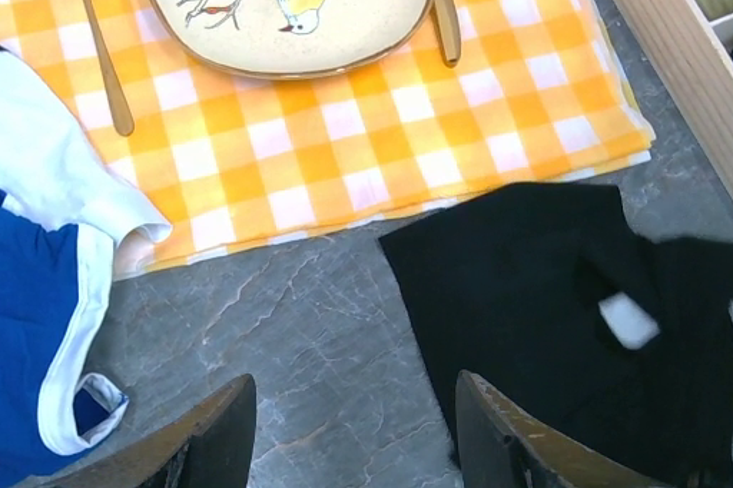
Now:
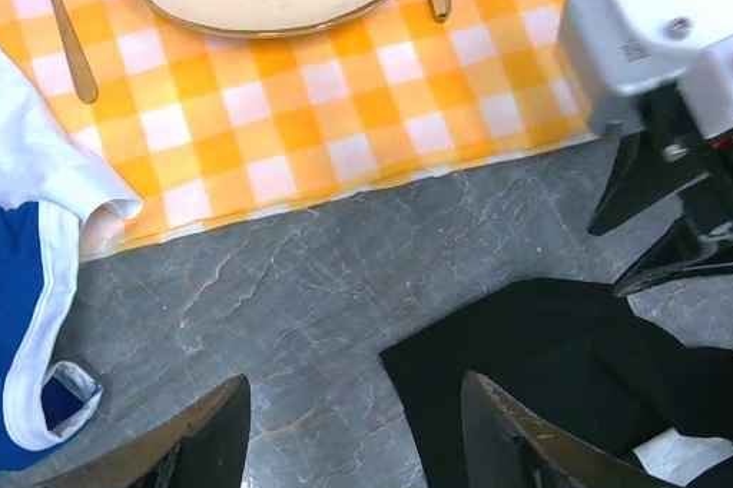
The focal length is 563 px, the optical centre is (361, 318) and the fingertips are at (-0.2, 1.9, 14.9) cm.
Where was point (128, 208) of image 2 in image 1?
[158, 232]
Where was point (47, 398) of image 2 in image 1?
[78, 406]
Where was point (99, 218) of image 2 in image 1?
[131, 241]
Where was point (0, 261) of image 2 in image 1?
[41, 278]
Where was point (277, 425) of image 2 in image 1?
[290, 439]
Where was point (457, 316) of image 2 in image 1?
[465, 339]
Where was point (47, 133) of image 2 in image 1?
[87, 163]
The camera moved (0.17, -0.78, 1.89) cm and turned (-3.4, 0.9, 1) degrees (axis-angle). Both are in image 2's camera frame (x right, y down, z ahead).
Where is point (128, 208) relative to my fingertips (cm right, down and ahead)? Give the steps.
Same point in image 1: (158, 232)
Lens distortion: small
Without the rotation = (158, 232) rotated by (3.4, -0.9, -1) degrees = (144, 201)
Shift in x = 144 - 128 = 16 px
Pixels from centre = 144 - 361 = -217 px
Depth = (focal length * move right - pixels from centre * move ahead) / shift = (563 * 0.17 - (-217) * 1.89) / 16 = (95.71 - (-410.13)) / 16 = 505.84 / 16 = 31.6 cm
Right of the camera ≈ -13.2 cm
Down from the camera ≈ -6.3 cm
From the fingertips = (right, down, depth) - fingertips = (-13.2, -6.3, 31.6) - (-0.2, 1.9, 14.9) = (-13.0, -8.2, 16.7) cm
Is that point where the fingertips would close? no
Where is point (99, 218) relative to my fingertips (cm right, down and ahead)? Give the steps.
Same point in image 1: (131, 241)
Lens distortion: small
Without the rotation = (131, 241) rotated by (3.4, -0.9, -1) degrees = (117, 210)
Shift in x = 117 - 99 = 18 px
Pixels from centre = 117 - 361 = -244 px
Depth = (focal length * move right - pixels from centre * move ahead) / shift = (563 * 0.17 - (-244) * 1.89) / 18 = (95.71 - (-461.16)) / 18 = 556.87 / 18 = 30.9 cm
Right of the camera ≈ -14.5 cm
Down from the camera ≈ -5.6 cm
From the fingertips = (right, down, depth) - fingertips = (-14.5, -5.6, 30.9) - (-0.2, 1.9, 14.9) = (-14.3, -7.5, 16.0) cm
Is that point where the fingertips would close? no
